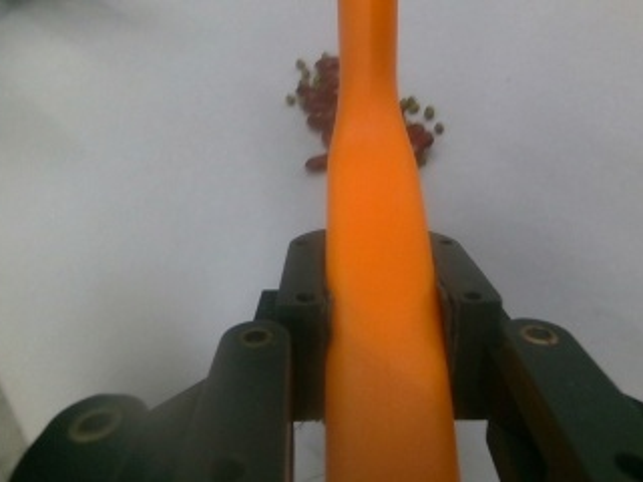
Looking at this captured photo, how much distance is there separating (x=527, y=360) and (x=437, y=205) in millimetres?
115

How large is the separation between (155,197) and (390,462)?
6.47 inches

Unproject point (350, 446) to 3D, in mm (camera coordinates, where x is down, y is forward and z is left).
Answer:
(32, 68, -5)

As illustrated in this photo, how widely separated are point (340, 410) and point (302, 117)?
0.157m

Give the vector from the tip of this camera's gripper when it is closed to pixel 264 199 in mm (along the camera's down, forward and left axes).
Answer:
(-24, 73, 35)

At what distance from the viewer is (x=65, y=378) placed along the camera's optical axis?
0.164 meters

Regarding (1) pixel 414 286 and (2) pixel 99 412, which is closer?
(2) pixel 99 412

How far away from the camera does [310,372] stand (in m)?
0.077

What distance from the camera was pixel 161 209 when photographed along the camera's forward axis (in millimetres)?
192

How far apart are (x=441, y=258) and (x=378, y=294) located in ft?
0.060

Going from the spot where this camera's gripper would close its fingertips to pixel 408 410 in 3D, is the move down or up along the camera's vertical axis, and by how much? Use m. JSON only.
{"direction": "down", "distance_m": 0.021}

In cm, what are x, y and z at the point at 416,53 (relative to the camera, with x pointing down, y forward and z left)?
(-9.2, 21.1, -4.7)

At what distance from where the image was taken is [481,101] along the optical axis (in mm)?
191

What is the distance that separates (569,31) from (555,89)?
1.51 inches

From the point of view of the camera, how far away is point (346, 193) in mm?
100

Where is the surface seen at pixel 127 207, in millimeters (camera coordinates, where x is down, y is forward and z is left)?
(-15, 196, 86)

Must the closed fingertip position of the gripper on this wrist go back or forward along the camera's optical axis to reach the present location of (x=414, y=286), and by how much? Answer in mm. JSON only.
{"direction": "back", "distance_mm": 28}

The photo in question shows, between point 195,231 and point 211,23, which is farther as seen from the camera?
point 211,23

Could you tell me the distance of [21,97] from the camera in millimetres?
245

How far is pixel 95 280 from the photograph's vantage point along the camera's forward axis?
18.2 cm

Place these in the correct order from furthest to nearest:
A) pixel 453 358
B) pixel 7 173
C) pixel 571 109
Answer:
1. pixel 7 173
2. pixel 571 109
3. pixel 453 358

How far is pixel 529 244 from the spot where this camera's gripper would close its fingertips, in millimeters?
80

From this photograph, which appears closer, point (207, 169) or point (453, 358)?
point (453, 358)

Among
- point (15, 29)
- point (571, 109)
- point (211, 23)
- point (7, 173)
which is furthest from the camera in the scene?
point (15, 29)

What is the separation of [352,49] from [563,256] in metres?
0.103

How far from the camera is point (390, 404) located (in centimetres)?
7.0

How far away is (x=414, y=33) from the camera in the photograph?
217mm
